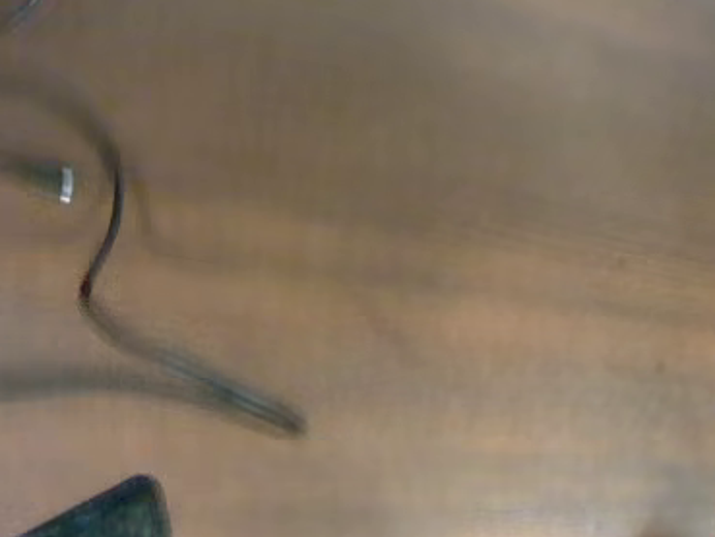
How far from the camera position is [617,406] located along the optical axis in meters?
0.504

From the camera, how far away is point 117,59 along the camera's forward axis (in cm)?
49.7

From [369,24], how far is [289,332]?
29.3 cm

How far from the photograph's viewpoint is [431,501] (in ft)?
1.439

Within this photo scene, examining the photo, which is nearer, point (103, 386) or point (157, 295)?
point (103, 386)

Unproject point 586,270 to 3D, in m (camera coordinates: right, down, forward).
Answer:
(0.206, 0.001, 0.544)

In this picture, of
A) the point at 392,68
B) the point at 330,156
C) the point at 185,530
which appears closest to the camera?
the point at 185,530

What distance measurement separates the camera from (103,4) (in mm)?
510

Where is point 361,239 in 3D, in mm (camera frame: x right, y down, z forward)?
(5, -22, 497)

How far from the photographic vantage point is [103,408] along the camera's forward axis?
41.2 cm

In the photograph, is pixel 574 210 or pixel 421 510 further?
pixel 574 210

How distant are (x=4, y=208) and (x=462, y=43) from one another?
39.7 cm

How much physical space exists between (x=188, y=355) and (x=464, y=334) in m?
0.201

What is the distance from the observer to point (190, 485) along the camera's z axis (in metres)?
0.407

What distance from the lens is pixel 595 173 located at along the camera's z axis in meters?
0.588

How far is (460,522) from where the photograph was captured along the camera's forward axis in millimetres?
439

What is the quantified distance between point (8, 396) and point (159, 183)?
0.543 feet

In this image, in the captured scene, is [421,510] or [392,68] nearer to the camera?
[421,510]

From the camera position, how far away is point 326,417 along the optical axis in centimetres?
44.2

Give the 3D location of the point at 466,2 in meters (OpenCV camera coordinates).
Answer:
(0.108, -0.260, 0.617)

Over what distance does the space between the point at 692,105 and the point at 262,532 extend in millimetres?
616

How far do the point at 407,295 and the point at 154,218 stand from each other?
0.615 feet

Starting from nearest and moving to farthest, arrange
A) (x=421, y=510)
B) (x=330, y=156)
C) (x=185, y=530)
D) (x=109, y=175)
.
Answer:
(x=185, y=530) → (x=421, y=510) → (x=109, y=175) → (x=330, y=156)
